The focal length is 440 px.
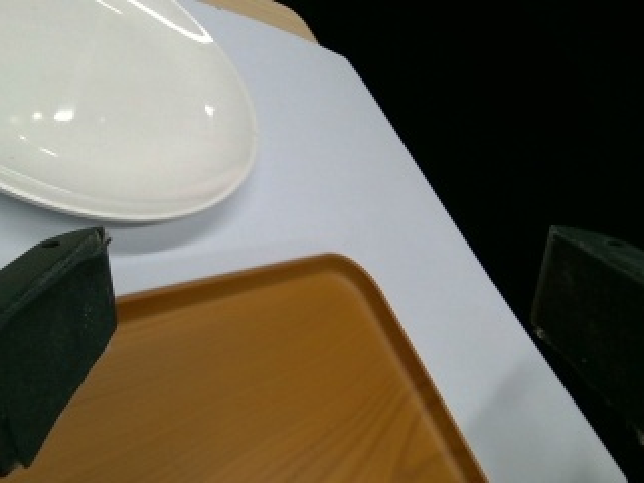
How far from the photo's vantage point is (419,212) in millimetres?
415

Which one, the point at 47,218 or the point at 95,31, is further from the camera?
the point at 95,31

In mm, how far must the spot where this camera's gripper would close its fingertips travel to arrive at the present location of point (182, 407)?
103

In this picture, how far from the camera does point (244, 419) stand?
18.4 centimetres

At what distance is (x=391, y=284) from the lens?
32.0 centimetres

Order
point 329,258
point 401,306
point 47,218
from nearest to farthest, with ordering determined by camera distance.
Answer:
point 47,218 → point 329,258 → point 401,306

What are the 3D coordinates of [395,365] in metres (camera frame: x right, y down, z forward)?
(0.045, 0.076, 0.271)

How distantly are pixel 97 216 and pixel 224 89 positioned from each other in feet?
0.478

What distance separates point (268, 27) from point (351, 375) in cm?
32.7

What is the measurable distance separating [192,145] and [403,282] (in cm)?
18.1

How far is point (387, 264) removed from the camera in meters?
0.330

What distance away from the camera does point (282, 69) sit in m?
0.382

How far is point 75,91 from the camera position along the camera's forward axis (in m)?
0.216

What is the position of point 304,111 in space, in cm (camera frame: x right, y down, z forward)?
(-1.5, -11.0, 37.0)

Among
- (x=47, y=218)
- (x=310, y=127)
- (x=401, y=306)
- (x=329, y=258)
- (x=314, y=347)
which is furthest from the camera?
(x=310, y=127)

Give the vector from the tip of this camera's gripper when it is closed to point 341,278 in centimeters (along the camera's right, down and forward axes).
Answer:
(0.9, 2.2, 16.7)

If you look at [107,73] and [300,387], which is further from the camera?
[107,73]

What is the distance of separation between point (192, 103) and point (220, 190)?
0.080 m

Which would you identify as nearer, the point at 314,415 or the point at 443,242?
the point at 314,415

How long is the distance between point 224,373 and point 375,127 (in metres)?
0.330

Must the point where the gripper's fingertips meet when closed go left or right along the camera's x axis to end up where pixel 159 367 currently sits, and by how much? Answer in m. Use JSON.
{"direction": "left", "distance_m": 0.068}

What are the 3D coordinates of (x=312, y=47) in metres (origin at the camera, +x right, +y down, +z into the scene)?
(-0.010, -0.202, 0.453)

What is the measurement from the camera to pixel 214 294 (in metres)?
0.204

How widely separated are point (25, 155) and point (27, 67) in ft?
0.186

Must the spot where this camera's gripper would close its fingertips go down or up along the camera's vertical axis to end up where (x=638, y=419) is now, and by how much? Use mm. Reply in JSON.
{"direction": "down", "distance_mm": 27}

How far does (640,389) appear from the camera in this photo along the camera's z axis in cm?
7.3

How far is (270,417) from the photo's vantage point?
193mm
